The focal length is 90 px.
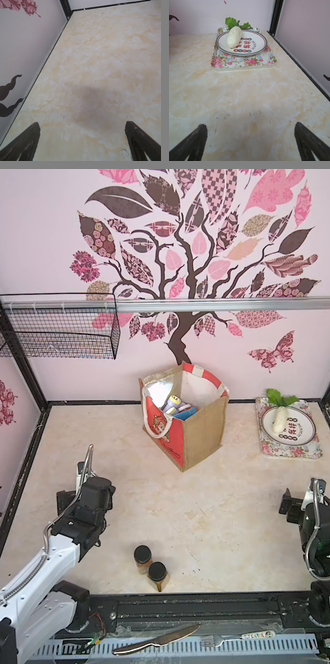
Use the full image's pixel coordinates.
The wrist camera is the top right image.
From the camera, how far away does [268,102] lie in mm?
226

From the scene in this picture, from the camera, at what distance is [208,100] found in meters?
0.220

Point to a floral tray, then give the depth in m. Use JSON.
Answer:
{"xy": [243, 62], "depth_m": 0.313}

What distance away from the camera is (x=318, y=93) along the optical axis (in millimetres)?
251

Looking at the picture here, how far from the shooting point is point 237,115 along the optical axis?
0.201 m

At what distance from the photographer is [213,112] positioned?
203mm

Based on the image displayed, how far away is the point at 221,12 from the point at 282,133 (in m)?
0.547

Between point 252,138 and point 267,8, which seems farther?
point 267,8

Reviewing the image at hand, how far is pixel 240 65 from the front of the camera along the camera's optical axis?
0.303 m

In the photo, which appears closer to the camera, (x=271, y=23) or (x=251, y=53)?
(x=251, y=53)

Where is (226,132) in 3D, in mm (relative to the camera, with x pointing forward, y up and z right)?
(179, -95, -44)

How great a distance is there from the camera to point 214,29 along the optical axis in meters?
0.486

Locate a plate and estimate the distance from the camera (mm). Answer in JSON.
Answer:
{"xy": [254, 46], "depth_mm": 373}

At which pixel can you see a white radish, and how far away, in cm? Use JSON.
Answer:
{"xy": [234, 37], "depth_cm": 32.5}

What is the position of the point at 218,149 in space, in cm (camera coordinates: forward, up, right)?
(16.3, -11.2, -5.5)

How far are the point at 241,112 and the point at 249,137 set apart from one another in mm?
48

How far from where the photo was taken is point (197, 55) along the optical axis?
0.330 metres

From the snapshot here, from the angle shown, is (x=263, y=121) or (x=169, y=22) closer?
(x=263, y=121)

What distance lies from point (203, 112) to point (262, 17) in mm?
561

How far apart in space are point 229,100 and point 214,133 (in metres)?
0.070
